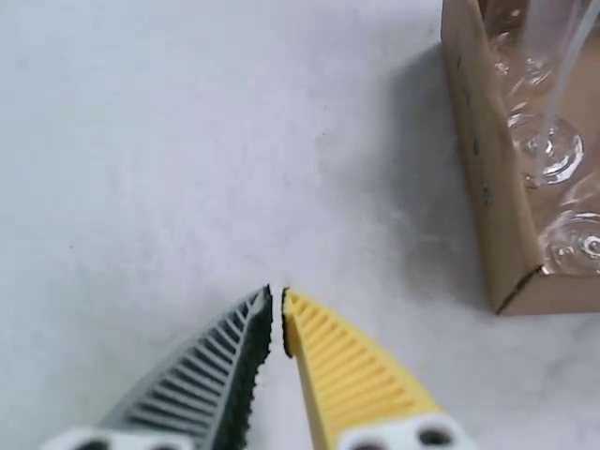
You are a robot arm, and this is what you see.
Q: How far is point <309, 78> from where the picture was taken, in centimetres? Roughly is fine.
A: 23 centimetres
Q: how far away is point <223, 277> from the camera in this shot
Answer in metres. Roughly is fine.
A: 0.19 metres
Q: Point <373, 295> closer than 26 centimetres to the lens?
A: yes
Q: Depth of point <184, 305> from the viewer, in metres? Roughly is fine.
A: 0.19 metres
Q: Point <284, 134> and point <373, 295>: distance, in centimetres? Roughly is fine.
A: 10 centimetres
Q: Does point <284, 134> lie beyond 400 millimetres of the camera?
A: no
